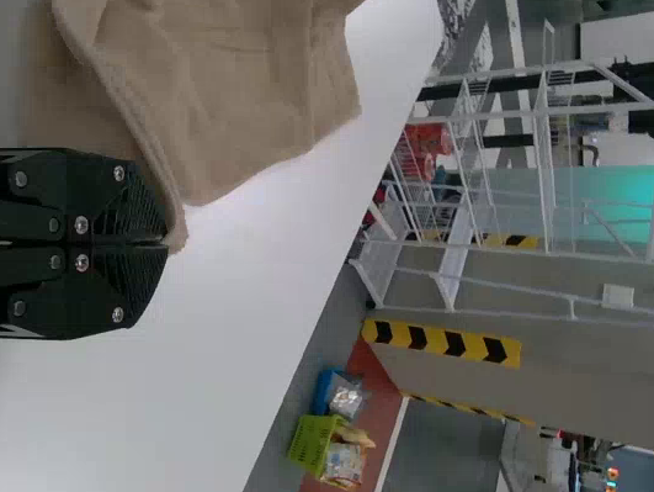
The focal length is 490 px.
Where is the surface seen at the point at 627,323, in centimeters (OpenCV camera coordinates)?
(122.3, 31.6, 195.9)

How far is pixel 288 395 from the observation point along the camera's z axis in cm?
205.3

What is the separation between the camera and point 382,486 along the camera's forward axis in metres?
2.940

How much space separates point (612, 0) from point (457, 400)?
8.457 m

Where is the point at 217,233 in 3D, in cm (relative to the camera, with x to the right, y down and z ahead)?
(-11.6, -1.3, 51.4)

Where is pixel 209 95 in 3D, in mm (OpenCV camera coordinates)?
(-118, -153, 489)

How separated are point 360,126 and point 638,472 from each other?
41.988ft

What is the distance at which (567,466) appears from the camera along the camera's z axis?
7.676 m

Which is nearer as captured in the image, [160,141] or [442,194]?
[160,141]

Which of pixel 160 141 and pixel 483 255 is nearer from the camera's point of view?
pixel 160 141

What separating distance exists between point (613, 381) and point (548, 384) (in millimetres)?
296

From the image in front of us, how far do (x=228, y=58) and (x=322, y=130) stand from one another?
18.9 centimetres

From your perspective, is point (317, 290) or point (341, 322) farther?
point (341, 322)

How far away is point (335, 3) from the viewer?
0.582 metres

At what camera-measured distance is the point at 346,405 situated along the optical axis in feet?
7.316

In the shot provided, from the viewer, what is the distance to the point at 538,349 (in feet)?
7.073

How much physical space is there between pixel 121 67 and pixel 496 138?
89.40 inches

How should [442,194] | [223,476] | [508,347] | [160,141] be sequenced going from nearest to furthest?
[160,141] → [223,476] → [508,347] → [442,194]

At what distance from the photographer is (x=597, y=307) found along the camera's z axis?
84.81 inches

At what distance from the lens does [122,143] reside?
0.391 meters

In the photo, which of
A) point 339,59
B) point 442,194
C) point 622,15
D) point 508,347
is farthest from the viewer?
point 622,15

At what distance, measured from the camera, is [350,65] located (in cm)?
70.6

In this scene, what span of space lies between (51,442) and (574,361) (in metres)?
2.138
